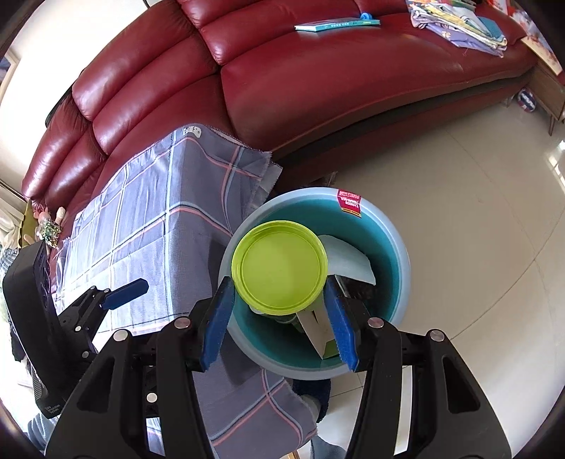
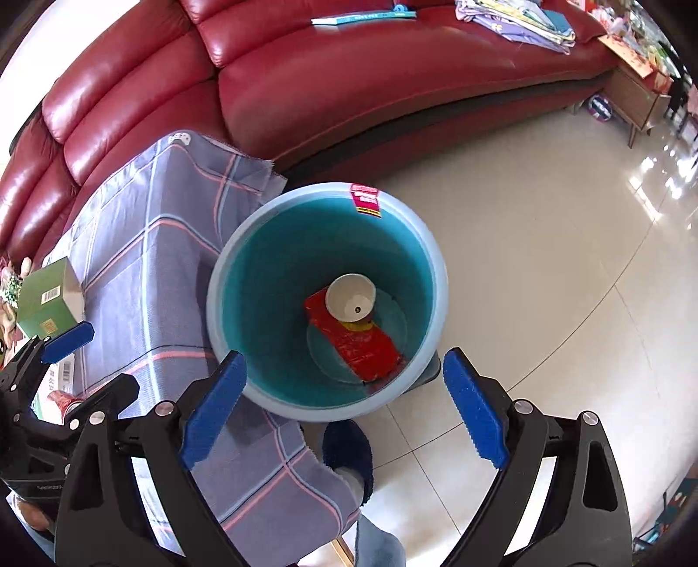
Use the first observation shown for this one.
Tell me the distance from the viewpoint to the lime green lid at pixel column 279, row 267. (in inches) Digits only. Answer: 5.0
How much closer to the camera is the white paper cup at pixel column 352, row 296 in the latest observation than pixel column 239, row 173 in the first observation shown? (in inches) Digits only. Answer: 2.8
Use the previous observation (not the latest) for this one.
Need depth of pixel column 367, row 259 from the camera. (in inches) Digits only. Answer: 12.5
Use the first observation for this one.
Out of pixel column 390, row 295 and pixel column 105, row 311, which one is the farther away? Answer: pixel column 390, row 295
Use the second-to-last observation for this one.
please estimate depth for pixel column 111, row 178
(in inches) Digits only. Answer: 17.3
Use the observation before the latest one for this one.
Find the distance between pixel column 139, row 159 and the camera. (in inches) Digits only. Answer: 16.0
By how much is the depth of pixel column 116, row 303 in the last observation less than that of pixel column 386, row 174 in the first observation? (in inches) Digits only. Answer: 19.0
